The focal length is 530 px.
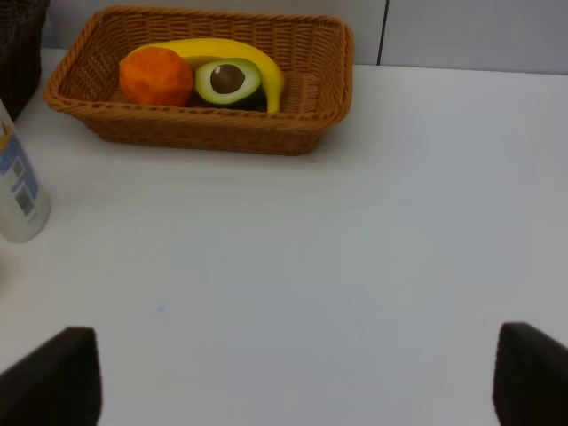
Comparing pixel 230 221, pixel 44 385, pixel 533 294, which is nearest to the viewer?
pixel 44 385

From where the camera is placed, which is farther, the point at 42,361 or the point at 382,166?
the point at 382,166

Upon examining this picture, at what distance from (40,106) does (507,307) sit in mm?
536

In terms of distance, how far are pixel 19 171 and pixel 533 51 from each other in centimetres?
58.1

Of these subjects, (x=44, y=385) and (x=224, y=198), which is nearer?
(x=44, y=385)

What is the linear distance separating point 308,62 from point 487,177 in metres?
0.252

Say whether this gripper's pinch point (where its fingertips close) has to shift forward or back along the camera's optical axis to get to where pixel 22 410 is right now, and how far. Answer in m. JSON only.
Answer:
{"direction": "back", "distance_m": 0.034}

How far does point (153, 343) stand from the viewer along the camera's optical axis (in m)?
0.414

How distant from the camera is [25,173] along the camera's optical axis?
1.501 ft

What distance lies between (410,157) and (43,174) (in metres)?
0.376

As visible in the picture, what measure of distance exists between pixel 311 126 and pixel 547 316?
25.5 centimetres

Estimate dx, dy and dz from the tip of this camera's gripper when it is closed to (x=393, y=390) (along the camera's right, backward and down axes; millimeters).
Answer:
(76, -269, 94)

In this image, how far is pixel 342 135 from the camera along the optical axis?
1.928 ft

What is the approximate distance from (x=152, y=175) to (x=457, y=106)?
13.99 inches

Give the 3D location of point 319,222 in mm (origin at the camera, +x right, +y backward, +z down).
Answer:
(34, -500, 5)

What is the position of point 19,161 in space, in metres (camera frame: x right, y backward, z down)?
(-0.217, -0.447, -0.046)

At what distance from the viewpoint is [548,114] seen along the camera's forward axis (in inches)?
24.11

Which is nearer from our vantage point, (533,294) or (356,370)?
(356,370)

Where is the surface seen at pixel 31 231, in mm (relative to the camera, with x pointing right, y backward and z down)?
(-223, -481, 13)

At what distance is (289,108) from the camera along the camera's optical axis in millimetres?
613

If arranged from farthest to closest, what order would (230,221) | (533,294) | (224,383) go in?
(230,221) > (533,294) > (224,383)

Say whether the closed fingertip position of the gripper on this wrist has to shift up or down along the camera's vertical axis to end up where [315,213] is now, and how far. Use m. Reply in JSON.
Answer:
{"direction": "up", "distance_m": 0.034}

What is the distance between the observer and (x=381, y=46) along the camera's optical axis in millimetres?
665

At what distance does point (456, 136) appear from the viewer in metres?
0.586

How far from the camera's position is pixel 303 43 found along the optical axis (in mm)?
633

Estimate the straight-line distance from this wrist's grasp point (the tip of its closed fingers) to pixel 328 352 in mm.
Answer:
299

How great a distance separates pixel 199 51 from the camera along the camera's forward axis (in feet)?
1.978
